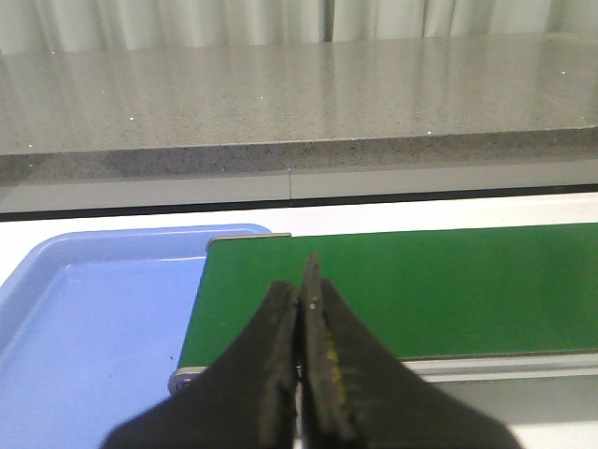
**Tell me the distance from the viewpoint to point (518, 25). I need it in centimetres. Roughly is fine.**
109cm.

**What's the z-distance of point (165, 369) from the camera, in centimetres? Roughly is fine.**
39cm.

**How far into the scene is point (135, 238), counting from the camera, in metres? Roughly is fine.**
0.51m.

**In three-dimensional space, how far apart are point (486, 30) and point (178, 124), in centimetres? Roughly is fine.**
82cm.

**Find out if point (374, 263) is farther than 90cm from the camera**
No.

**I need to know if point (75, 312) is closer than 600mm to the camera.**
Yes.

